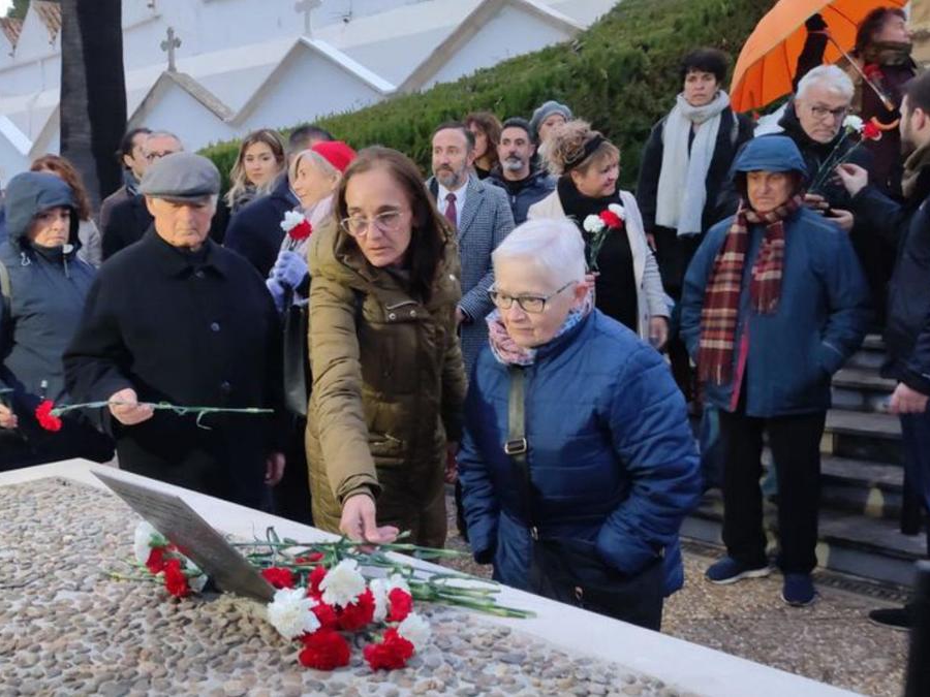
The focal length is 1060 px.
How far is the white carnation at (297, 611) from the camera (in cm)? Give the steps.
Edge pixels: (266, 618), (318, 618)
True size ≈ 9.7 cm
Size in the image = 318 − 266 = 52 px
Distance = focal length × true size ÷ size in the image = 1060 × 9.7 ÷ 52 = 197.7 cm
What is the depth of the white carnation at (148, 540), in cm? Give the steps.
Edge pixels: (161, 534), (136, 561)
True size ≈ 8.4 cm
Size in the image = √((161 − 136)² + (561 − 534)²) = 37 px
Distance = focal length × true size ÷ size in the image = 1060 × 8.4 ÷ 37 = 240.6 cm
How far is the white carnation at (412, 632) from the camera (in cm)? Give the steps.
Edge pixels: (402, 621), (426, 646)
True size ≈ 6.6 cm
Size in the image = √((426 − 402)² + (646 − 621)²) = 35 px
Distance = focal length × true size ÷ size in the image = 1060 × 6.6 ÷ 35 = 199.9 cm
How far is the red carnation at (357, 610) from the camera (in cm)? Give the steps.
Edge pixels: (338, 625), (374, 599)
True size ≈ 8.5 cm
Size in the image = √((374 − 338)² + (625 − 599)²) = 44 px
Distance = focal length × true size ÷ size in the image = 1060 × 8.5 ÷ 44 = 204.8 cm
